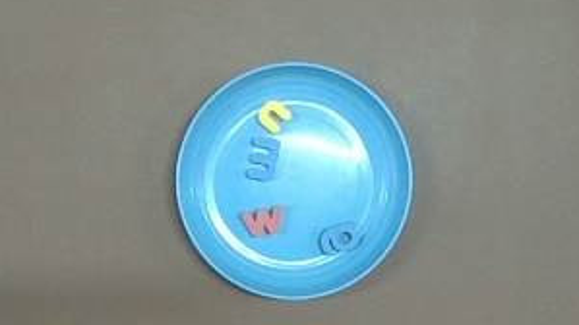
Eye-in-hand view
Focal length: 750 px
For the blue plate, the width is 20 centimeters.
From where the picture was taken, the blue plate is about 64 centimeters away.
